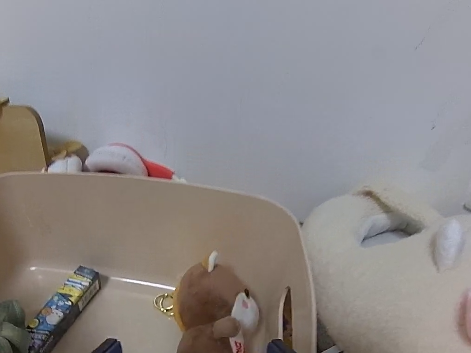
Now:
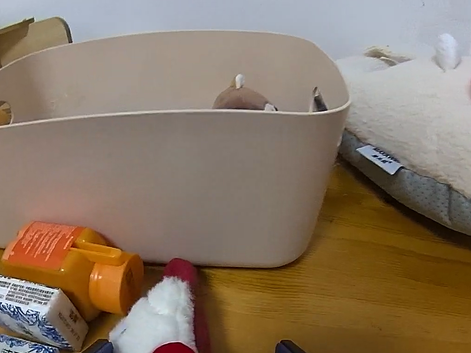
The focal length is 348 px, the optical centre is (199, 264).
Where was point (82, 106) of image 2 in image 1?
[48, 239]
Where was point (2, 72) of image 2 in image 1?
out of view
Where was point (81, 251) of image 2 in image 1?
out of view
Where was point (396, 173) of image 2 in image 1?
out of view
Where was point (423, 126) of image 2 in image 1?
[395, 351]
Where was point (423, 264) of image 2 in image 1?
out of view
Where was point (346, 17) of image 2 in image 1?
[345, 138]
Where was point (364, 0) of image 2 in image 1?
[369, 119]
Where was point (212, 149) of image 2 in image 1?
out of view
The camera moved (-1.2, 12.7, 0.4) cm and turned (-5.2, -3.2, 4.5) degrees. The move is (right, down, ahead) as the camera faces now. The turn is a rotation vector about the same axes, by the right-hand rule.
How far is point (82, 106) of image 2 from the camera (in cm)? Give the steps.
Match in image 1: (48, 239)
Lens distortion: too large to triangulate
Estimated depth ≈ 33.5 cm
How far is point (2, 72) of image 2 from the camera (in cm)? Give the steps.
Match in image 1: out of view, so can't triangulate
Estimated depth ≈ 26.0 cm
